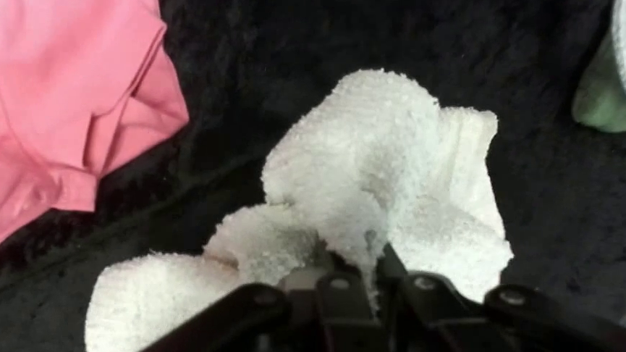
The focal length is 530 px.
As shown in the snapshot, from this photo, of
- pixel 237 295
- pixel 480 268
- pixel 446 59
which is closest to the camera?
pixel 237 295

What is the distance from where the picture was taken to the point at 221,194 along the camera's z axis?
0.935ft

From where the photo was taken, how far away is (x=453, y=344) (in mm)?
101

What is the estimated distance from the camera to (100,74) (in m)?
0.238

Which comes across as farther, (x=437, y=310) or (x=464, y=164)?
(x=464, y=164)

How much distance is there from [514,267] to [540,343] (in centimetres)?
23.5

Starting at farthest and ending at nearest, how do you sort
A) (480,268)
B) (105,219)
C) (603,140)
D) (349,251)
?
(603,140) → (105,219) → (480,268) → (349,251)

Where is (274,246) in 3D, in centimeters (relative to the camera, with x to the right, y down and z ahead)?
(-1.1, 2.1, 15.4)

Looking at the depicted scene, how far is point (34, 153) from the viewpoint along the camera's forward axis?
226 millimetres

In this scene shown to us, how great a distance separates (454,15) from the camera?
29.2 centimetres

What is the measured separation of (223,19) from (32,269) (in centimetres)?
16.6

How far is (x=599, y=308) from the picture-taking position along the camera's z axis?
1.184ft

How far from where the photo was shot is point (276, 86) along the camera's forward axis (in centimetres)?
27.9

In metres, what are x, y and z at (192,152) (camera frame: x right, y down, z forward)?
(-0.064, -0.013, 0.276)

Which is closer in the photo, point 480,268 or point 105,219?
point 480,268

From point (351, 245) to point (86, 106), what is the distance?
0.155m

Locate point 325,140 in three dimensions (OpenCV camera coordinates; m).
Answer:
(0.003, -0.011, 0.161)

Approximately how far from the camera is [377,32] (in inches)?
11.21

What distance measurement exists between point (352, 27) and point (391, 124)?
131mm

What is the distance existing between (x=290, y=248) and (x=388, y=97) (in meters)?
0.057

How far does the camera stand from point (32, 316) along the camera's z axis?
0.909 feet

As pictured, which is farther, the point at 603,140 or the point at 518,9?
the point at 603,140

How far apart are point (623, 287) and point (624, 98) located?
129 mm
